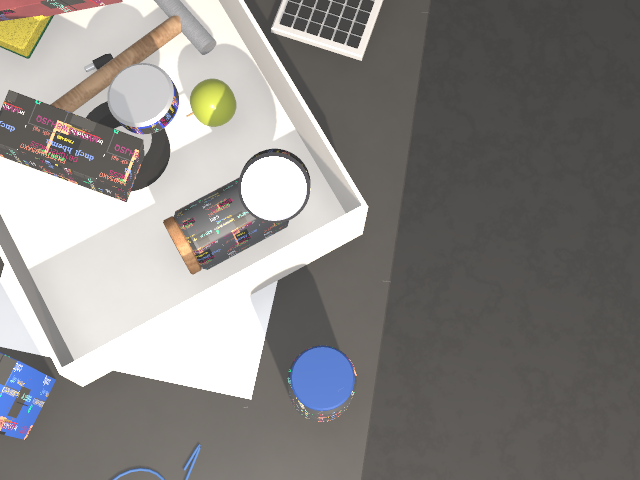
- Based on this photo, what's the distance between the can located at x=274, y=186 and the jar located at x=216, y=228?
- 0.09m
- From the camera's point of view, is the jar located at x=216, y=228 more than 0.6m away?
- yes
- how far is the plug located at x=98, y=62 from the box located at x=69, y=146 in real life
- 0.22m
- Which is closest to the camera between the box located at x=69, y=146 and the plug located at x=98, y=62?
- the box
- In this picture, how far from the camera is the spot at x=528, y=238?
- 2.20m
